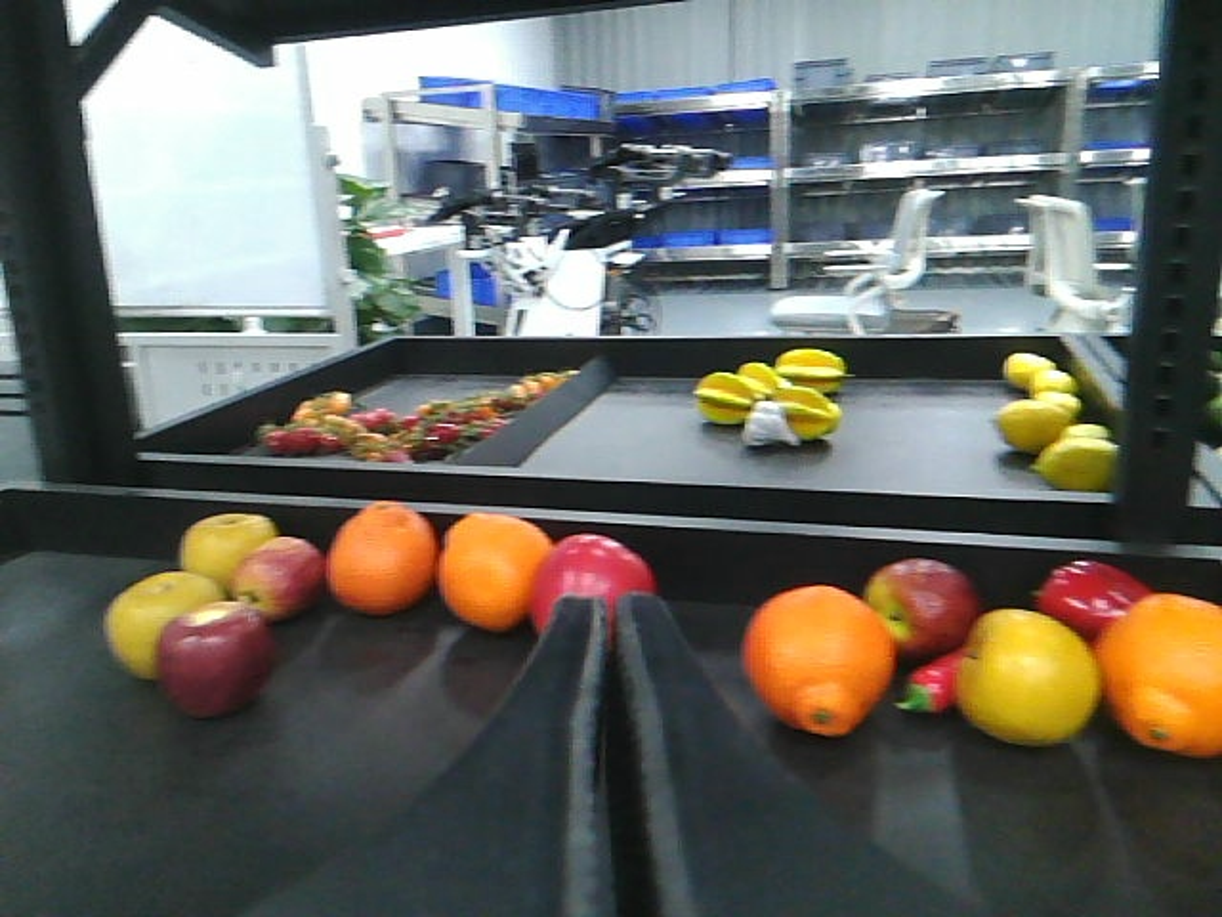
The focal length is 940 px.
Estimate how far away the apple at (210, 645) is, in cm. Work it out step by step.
Real size ~ 7.6 cm
Edges: (195, 611), (238, 709)
Size in the image = sqrt((238 - 195)**2 + (709 - 611)**2) = 107 px
Depth = focal length * real size / size in the image = 940 * 7.6 / 107 = 66.8 cm
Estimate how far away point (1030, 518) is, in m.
0.818
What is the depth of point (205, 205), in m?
1.669
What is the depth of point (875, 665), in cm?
59.9
